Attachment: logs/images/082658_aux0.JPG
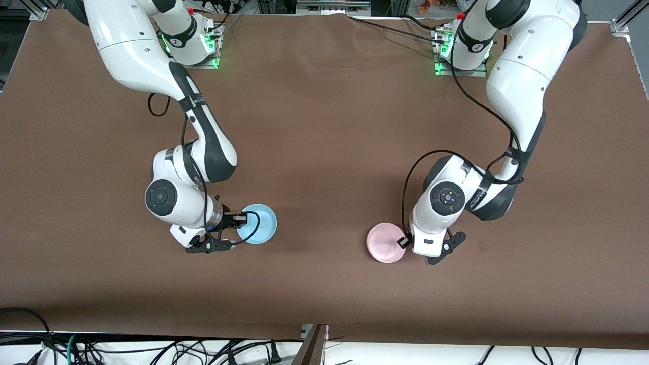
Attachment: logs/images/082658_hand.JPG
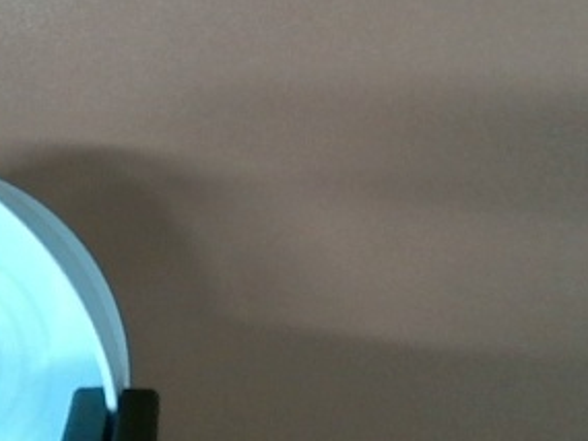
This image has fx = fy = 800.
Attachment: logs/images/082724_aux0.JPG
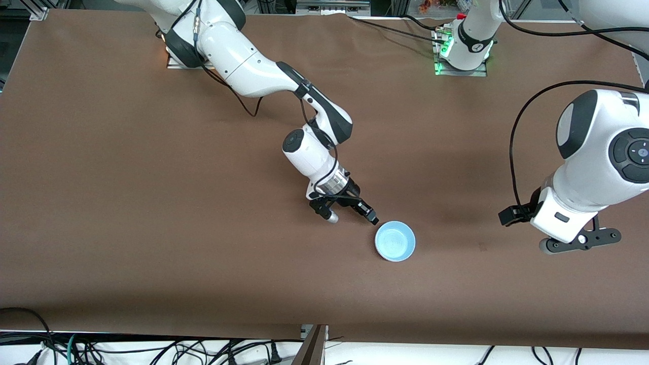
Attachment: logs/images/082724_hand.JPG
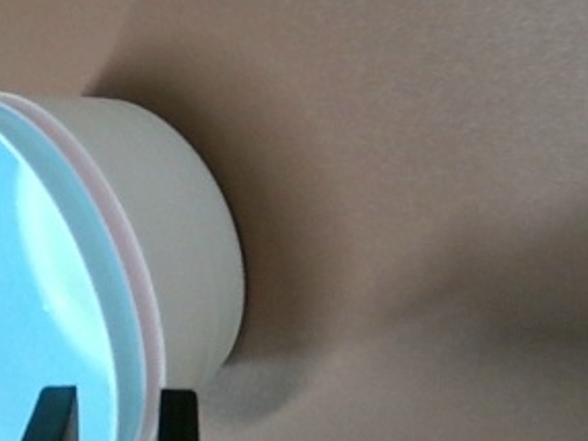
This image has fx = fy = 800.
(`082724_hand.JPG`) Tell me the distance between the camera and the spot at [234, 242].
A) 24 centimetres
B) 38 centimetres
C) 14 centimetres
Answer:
A) 24 centimetres
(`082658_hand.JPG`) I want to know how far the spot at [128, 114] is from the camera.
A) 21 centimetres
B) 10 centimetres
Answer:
A) 21 centimetres
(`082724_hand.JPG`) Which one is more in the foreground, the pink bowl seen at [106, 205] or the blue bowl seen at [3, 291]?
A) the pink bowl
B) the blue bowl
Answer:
A) the pink bowl
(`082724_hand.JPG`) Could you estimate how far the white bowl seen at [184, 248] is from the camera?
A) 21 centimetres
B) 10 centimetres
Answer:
A) 21 centimetres
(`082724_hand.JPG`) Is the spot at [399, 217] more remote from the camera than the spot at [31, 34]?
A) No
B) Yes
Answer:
A) No
